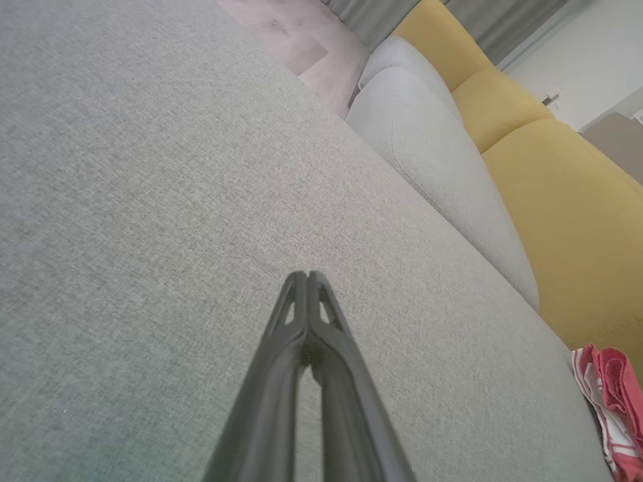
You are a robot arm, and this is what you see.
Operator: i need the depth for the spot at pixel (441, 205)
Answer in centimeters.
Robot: 66.2 cm.
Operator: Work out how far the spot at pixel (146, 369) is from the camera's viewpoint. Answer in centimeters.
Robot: 12.2 cm.
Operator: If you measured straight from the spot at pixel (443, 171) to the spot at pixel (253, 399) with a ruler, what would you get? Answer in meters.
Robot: 0.733 m.
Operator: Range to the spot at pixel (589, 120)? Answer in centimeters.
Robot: 169.0 cm.
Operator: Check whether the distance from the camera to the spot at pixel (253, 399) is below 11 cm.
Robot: Yes.
